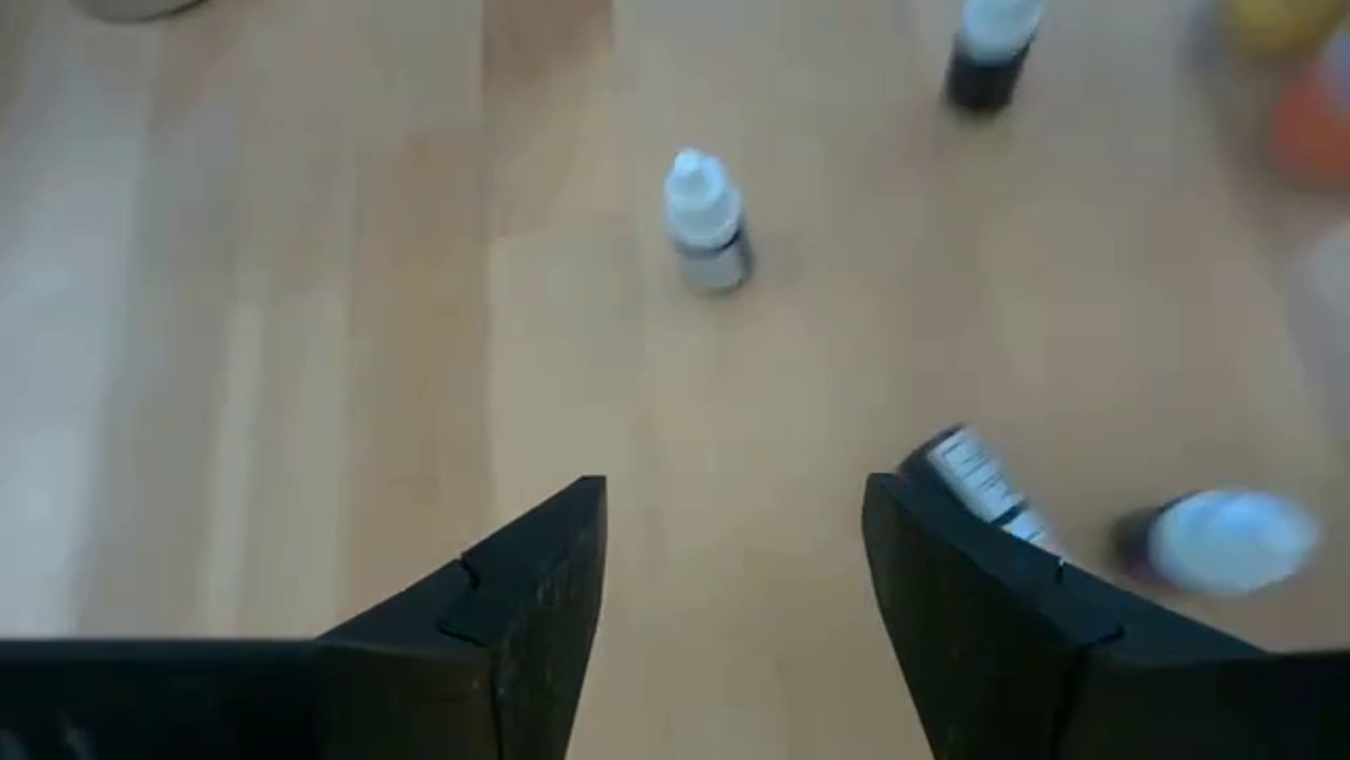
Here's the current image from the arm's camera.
Query: Zoomed in at the top of this image and scrolling down, which of the small bottle seen at <705, 214> or the white cap seen at <1230, 537> comes into view first?
Result: The small bottle
Query: Which direction would be a mistaken instruction for sliding from the white cap seen at <1230, 537> over to the small bottle seen at <705, 214> in this image, left or right?
Result: Right
Query: If this shot were displayed mirrored, like a selfie preview, is the small bottle seen at <705, 214> on the right or left of the white cap seen at <1230, 537>?
Result: Right
